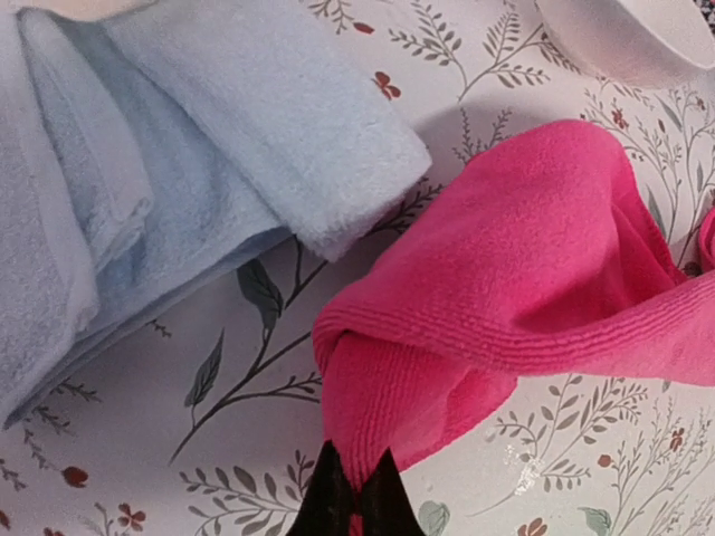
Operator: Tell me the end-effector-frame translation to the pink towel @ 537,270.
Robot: 4.8 centimeters right, 4.5 centimeters up and 2.0 centimeters forward
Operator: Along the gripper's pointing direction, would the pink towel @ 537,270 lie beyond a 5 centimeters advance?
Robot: no
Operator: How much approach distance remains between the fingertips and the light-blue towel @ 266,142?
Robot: 4.1 centimeters
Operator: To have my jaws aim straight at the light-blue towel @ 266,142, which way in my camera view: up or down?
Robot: up
